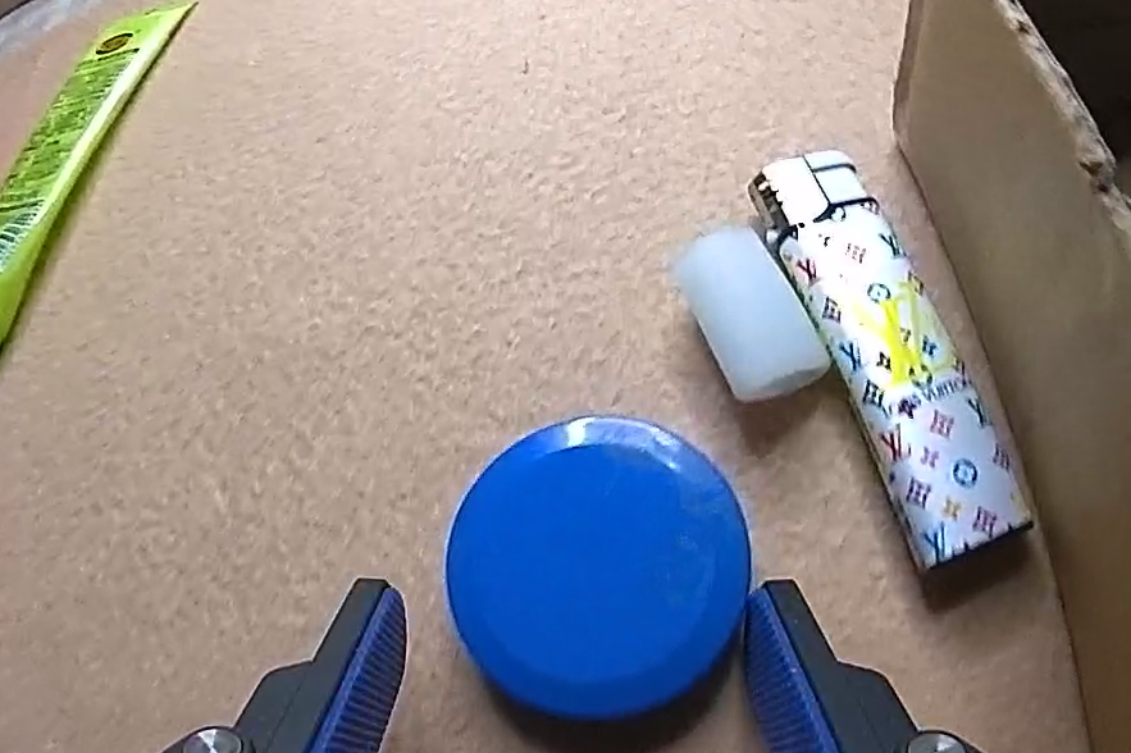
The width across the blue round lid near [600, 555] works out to 5 centimeters.
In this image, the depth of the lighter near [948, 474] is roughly 12 centimeters.
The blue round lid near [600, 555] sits 12 centimeters from the camera.
